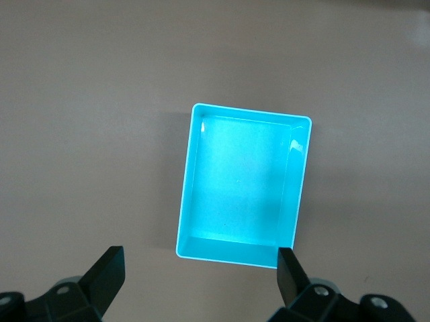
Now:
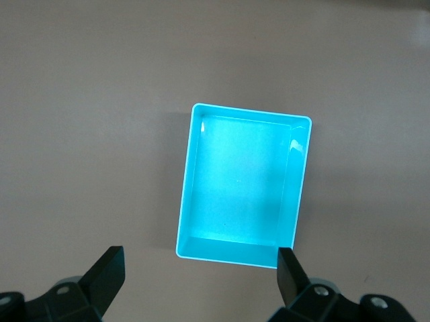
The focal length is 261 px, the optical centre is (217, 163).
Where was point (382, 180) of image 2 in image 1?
[382, 180]
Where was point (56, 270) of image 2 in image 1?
[56, 270]
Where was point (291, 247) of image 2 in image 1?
[291, 247]
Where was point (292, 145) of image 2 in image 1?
[292, 145]
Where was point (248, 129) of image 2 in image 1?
[248, 129]
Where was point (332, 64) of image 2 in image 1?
[332, 64]
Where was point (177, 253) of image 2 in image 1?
[177, 253]
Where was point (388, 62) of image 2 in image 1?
[387, 63]
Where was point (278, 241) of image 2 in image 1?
[278, 241]
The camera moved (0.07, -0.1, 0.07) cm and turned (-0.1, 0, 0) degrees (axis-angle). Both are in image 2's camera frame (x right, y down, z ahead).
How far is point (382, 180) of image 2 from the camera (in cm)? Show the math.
Match in image 1: (382, 180)
Lens distortion: small
Corrected for the turn = (382, 180) rotated by (0.1, 0, 0) degrees = (382, 180)
Disparity in x = 382 − 382 = 0 px, too small to triangulate
Estimated depth ≈ 63.2 cm
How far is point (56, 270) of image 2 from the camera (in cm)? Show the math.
Match in image 1: (56, 270)
Lens distortion: small
Corrected for the turn = (56, 270) rotated by (0.1, 0, 0) degrees = (56, 269)
Disparity in y = 269 − 270 = -1 px, too small to triangulate
Estimated depth ≈ 64.8 cm
